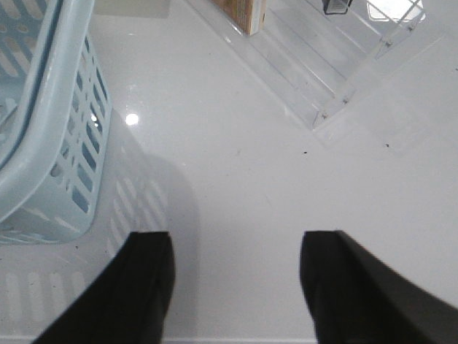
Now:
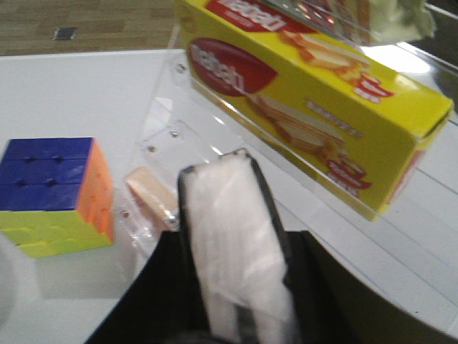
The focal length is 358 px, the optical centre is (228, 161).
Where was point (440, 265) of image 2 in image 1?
[425, 12]
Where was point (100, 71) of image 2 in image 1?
out of view
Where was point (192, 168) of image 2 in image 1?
out of view
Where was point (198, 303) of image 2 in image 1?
out of view
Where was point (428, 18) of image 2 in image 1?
out of view
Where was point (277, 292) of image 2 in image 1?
out of view
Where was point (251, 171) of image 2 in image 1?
out of view
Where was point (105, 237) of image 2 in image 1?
out of view
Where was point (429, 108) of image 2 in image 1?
out of view
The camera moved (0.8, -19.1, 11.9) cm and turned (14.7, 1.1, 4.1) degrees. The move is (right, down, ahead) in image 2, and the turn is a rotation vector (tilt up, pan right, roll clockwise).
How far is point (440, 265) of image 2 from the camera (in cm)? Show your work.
In image 1: (425, 12)
Lens distortion: small
Corrected for the turn = (425, 12) rotated by (-14.7, -1.1, -4.1) degrees = (395, 100)
Parallax in y = 100 − 265 = -165 px
Pixels from centre = 100 − 161 = -61 px
Depth = (focal length × move down − pixels from centre × move ahead) ÷ parallax = (358 × (-19.1) − (-61) × 11.9) ÷ (-165) = (-6837.8 − (-725.9)) ÷ (-165) = -6111.9 ÷ (-165) = 37.0 cm
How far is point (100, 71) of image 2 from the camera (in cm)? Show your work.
In image 1: out of view, so can't triangulate
Estimated depth ≈ 58.1 cm
